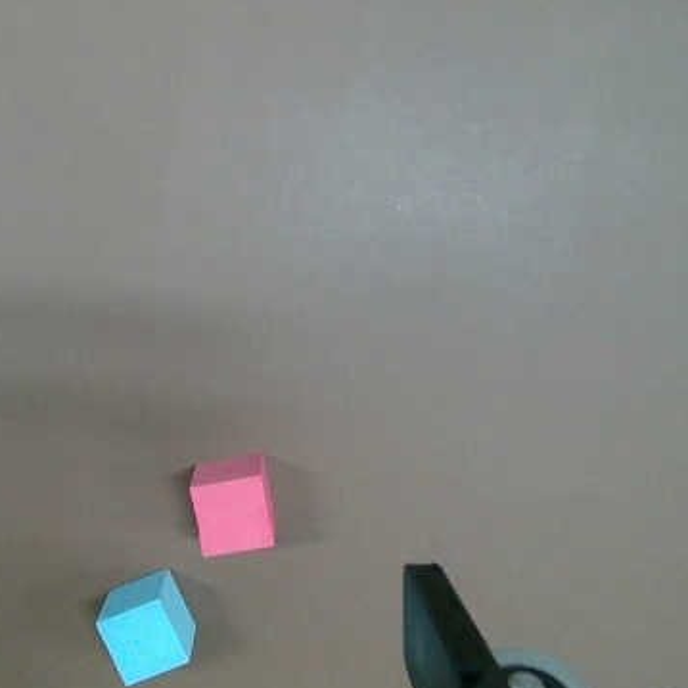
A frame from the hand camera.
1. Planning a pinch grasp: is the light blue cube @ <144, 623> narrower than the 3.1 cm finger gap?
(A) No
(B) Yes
(A)
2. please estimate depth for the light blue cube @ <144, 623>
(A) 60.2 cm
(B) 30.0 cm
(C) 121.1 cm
(A)
